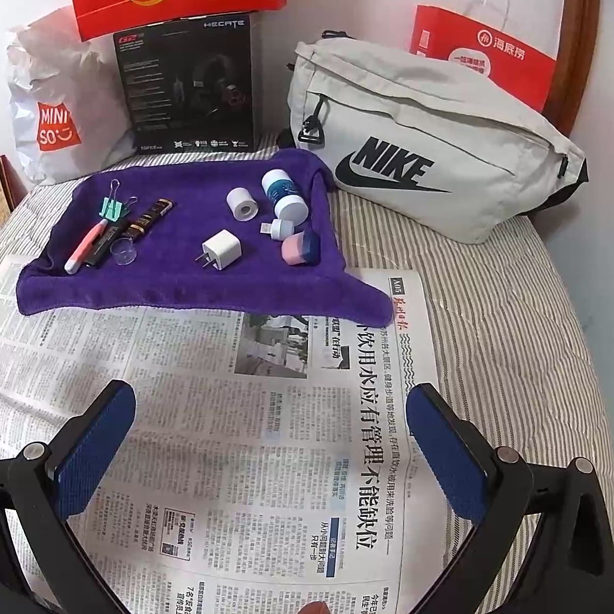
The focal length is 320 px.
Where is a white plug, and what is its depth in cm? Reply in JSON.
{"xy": [223, 249], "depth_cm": 30.7}
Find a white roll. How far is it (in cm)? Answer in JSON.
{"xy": [243, 204], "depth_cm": 35.3}
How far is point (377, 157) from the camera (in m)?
0.340
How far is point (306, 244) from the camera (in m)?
0.311
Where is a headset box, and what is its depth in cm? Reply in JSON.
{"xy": [188, 73], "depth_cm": 37.8}
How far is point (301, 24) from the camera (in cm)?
37.3
